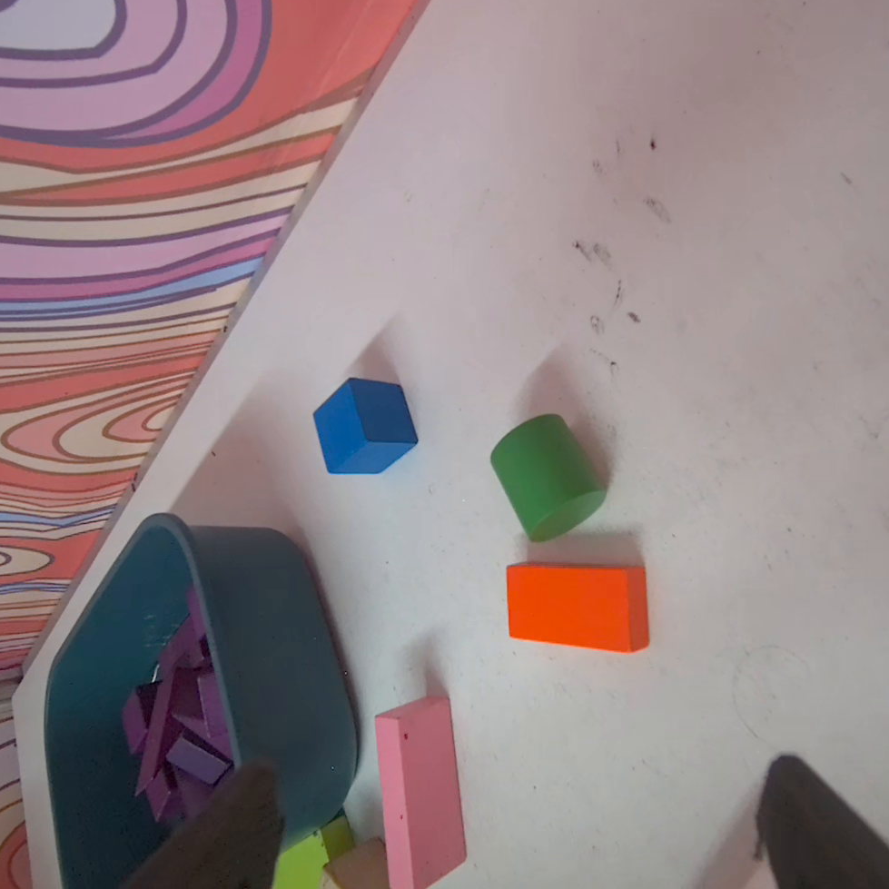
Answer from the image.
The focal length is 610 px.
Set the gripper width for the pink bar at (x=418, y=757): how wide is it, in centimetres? Looks like 3.2 cm.
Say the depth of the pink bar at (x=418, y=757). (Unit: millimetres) It's about 244 mm away.
